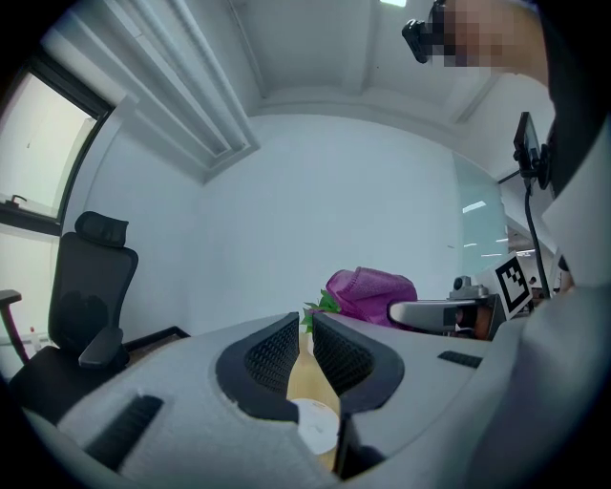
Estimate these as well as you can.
How far do you reckon the spot at pixel (343, 299) is from the spot at pixel (268, 135) (m)? 1.64 m
Of the spot at pixel (380, 168) and the spot at pixel (221, 176), which lies nearer to the camera? the spot at pixel (380, 168)
Quick check: how far is the spot at pixel (221, 176) from the spot at pixel (380, 168) (m)? 1.48 m
